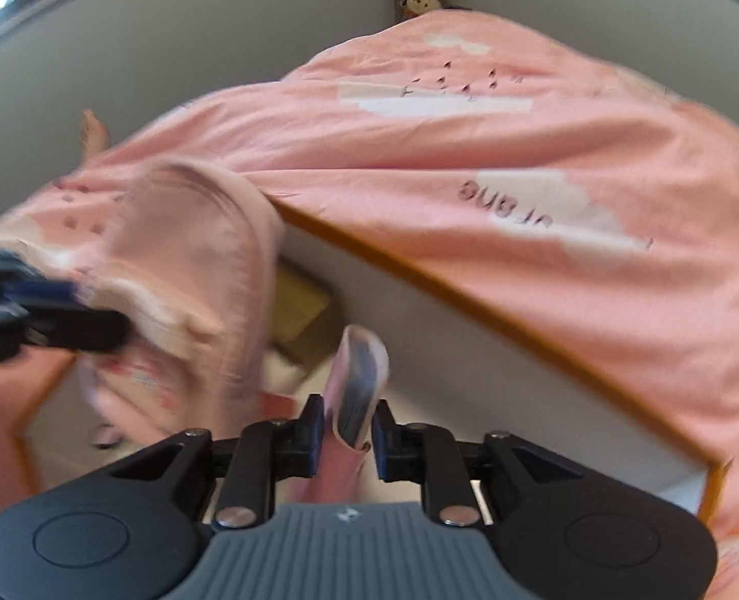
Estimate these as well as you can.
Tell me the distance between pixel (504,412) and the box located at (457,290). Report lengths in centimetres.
Approximately 8.7 centimetres.

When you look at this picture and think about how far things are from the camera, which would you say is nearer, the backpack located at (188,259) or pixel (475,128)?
The backpack located at (188,259).

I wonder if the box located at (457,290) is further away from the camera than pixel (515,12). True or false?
False.

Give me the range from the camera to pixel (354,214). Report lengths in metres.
Approximately 0.310 metres.

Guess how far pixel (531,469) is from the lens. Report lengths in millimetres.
Approximately 75 millimetres.

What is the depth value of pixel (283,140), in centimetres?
Approximately 35.7 centimetres.

